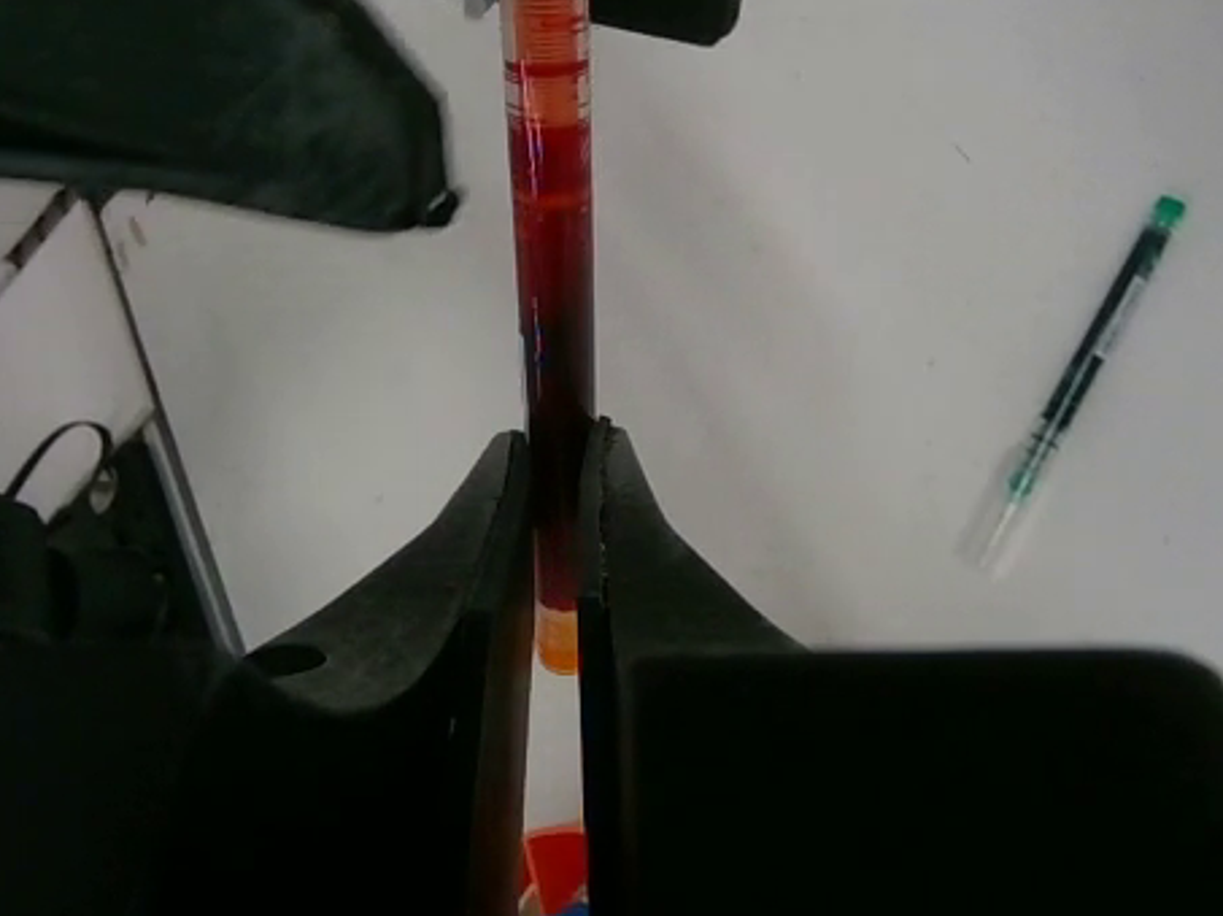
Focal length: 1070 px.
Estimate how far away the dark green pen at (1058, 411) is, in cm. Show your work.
True span ≈ 13.9 cm
Opposite edges: (977, 561), (1176, 198)
Span in pixels = √((1176 − 977)² + (561 − 198)²) = 414 px
Depth = focal length × true span / span in pixels = 1070 × 13.9 / 414 = 35.9 cm
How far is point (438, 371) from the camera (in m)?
0.523
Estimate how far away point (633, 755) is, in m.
0.032
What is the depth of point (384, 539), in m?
0.518
